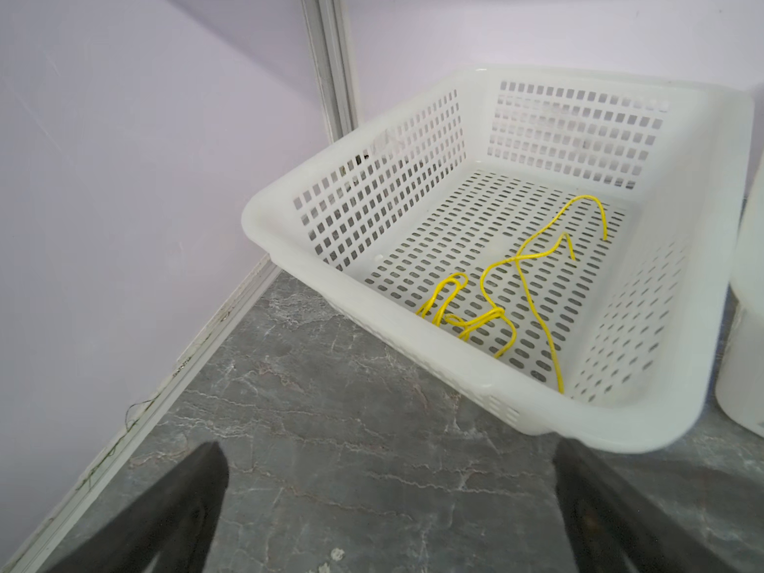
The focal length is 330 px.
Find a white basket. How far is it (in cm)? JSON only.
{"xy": [421, 200], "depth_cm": 38.2}
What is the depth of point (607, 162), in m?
0.352
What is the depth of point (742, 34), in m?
0.302
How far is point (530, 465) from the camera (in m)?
0.203
